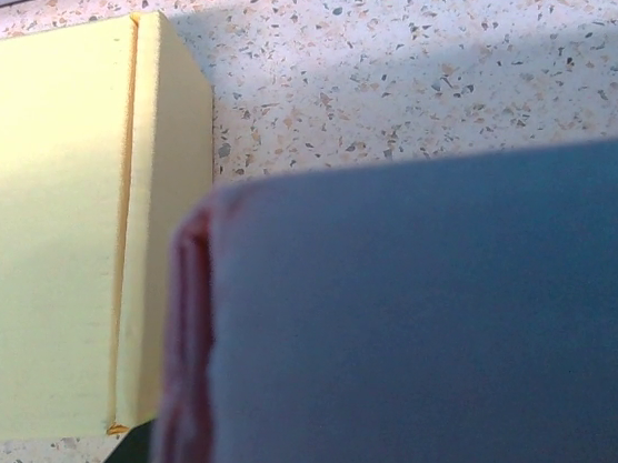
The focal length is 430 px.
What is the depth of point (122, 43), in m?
0.110
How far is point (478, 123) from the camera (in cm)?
13.2
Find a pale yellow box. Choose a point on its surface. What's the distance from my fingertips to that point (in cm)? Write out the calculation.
Where the fingertips would meet: pixel (330, 372), depth ≈ 9.3 cm
Pale yellow box: pixel (91, 161), depth ≈ 10.3 cm
Forward = object depth − fingertip depth = 10.3 − 9.3 = 1.0 cm
Right of the fingertips ≈ -5.7 cm
Down from the fingertips ≈ -4.7 cm
Total distance = √(forward² + right² + down²) = √(1.0² + (-5.7)² + (-4.7)²) = 7.5 cm
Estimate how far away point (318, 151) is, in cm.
13.9
